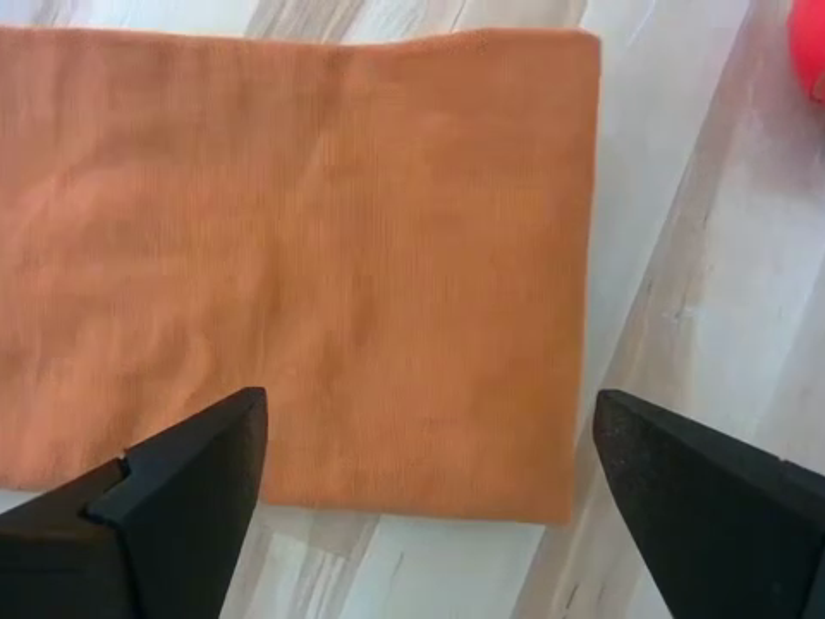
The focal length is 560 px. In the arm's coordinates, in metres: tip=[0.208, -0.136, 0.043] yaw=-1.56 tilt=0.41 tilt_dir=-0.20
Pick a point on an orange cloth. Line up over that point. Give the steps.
Orange cloth: pixel (208, 241)
Spot straight below the gripper: (411, 396)
Offset right in the image ≈ -0.054 m
Offset up in the image ≈ 0.041 m
Image right, in the arm's axes = (cos(yaw), sin(yaw)) = (cos(-1.56), sin(-1.56)) = (0.011, -1.000)
Image up, in the arm's axes = (-sin(yaw), cos(yaw)) = (1.000, 0.011)
Move = offset right × image right + offset up × image up = -0.054 × (0.011, -1.000) + 0.041 × (1.000, 0.011) = (0.040, 0.054) m
Goal = tip + move = (0.208, -0.136) + (0.040, 0.054) = (0.248, -0.082) m
Length of the move = √(0.040² + 0.054²) = 0.067 m
Lined up to begin with (within 0.02 m)? 0.067 ≥ 0.02, so no
